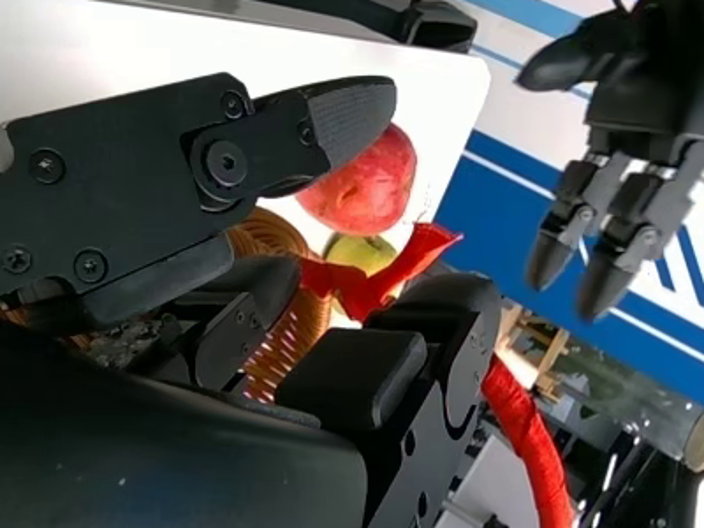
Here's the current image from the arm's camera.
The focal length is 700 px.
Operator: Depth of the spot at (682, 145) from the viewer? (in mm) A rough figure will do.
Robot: 332 millimeters
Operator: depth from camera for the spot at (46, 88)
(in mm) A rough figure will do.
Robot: 228 millimeters
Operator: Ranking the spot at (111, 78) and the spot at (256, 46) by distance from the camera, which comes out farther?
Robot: The spot at (256, 46)
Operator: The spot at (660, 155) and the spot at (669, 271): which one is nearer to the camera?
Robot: The spot at (660, 155)
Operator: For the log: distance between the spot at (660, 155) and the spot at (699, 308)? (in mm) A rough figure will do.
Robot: 965 millimeters
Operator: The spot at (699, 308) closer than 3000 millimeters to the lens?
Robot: Yes
